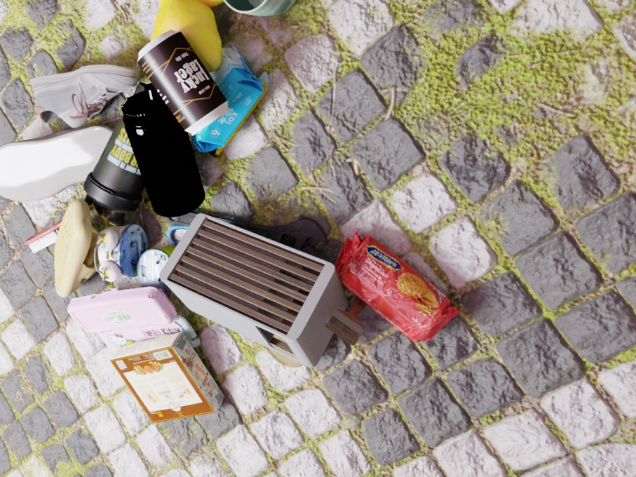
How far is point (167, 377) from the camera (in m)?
1.062
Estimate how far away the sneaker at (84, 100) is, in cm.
106.2
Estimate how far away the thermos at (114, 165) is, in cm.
103.3
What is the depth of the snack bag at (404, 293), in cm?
87.2
